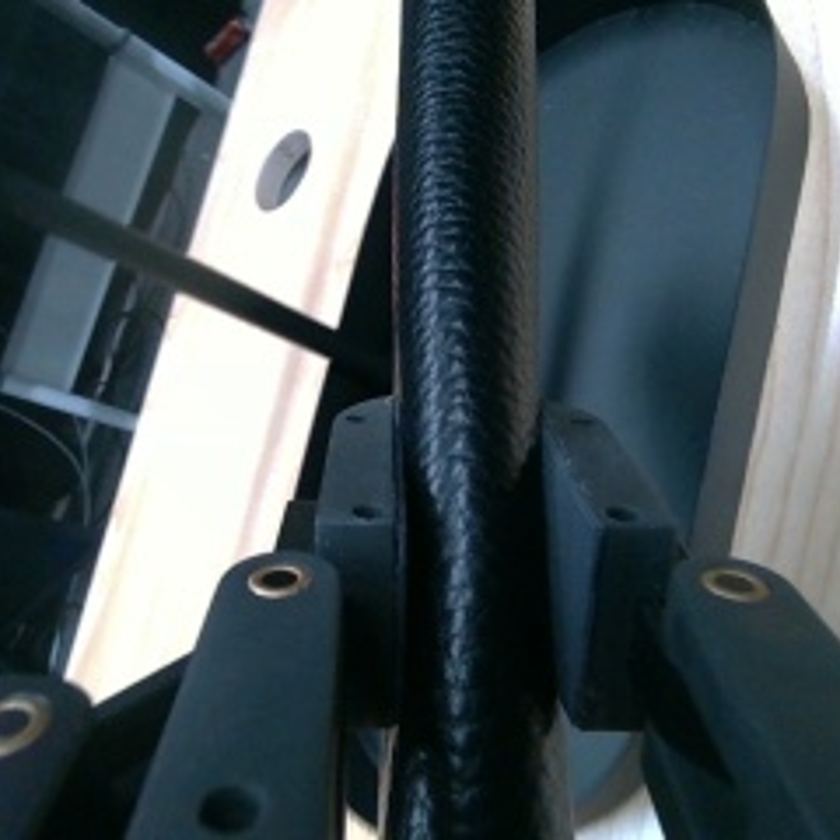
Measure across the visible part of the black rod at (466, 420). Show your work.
True size ≈ 1.7 cm
Edge pixels: (400, 420), (533, 420)
Size in the image = 533 − 400 = 133 px
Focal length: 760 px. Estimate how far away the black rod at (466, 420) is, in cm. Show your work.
Depth = focal length × true size ÷ size in the image = 760 × 1.7 ÷ 133 = 9.7 cm
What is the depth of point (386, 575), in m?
0.08
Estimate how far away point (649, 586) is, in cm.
7.7
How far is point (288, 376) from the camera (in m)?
0.37
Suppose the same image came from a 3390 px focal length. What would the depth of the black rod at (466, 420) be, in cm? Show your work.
Depth = focal length × true size ÷ size in the image = 3390 × 1.7 ÷ 133 = 43.3 cm
